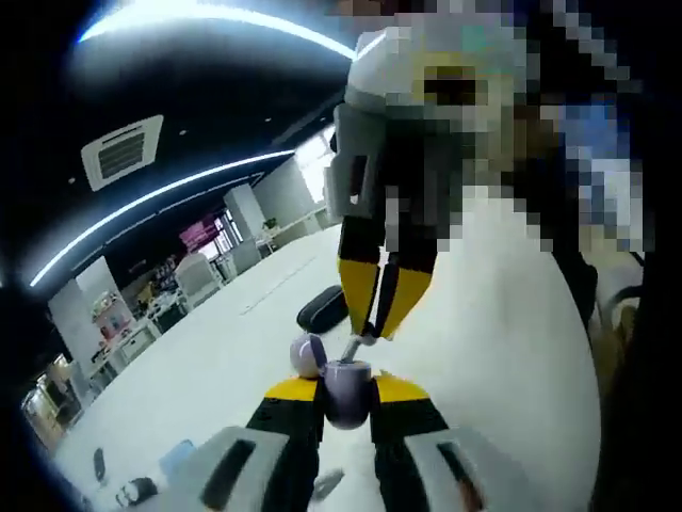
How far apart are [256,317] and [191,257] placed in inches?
90.54

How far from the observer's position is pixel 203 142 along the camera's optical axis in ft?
7.997

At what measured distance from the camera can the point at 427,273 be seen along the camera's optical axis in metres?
0.125

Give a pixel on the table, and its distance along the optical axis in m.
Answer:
[214, 364], 0.315 m

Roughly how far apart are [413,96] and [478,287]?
21.3 centimetres

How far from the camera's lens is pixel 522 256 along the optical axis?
0.223 metres

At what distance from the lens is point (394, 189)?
11.1 centimetres

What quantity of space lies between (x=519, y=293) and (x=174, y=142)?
3.449 m

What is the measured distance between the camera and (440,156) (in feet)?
0.323

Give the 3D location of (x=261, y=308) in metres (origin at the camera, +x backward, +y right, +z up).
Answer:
(-0.468, -0.185, -0.084)

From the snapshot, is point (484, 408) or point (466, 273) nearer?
point (484, 408)

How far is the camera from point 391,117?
0.092 metres

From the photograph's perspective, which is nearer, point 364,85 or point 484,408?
point 364,85

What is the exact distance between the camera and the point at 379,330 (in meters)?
0.137

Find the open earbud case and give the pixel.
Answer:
[346,389]

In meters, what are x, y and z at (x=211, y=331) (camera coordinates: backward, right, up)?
(-0.481, -0.339, -0.153)

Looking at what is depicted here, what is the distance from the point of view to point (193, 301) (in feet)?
6.820

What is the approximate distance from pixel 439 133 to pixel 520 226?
0.316 meters

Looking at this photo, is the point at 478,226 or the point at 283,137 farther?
the point at 283,137
